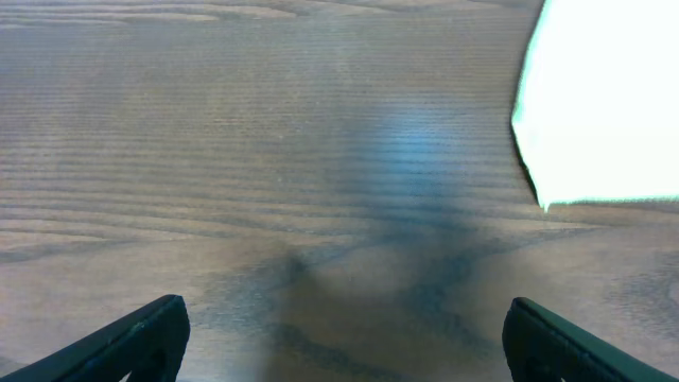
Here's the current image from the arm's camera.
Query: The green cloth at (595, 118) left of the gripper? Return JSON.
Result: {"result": false}
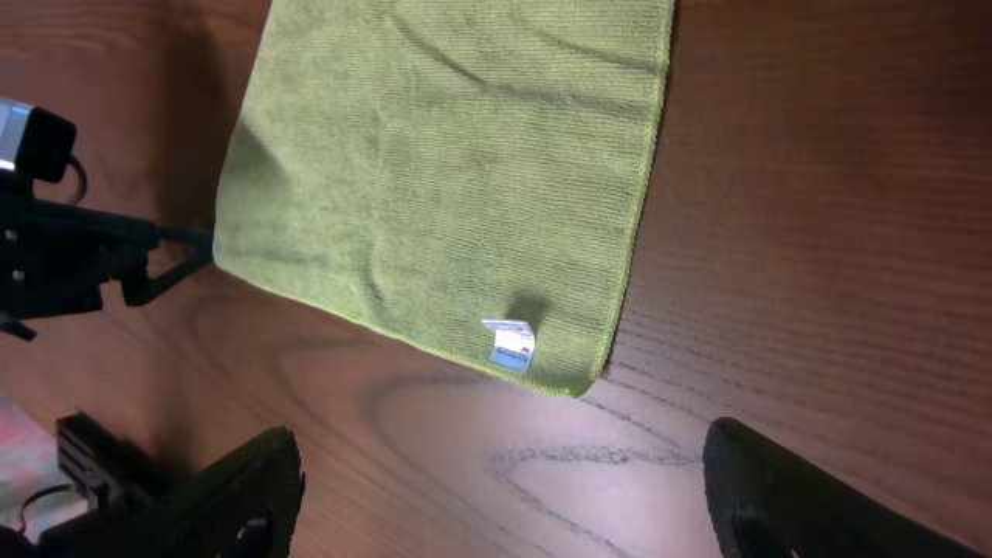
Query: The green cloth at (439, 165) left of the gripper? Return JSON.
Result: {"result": true}
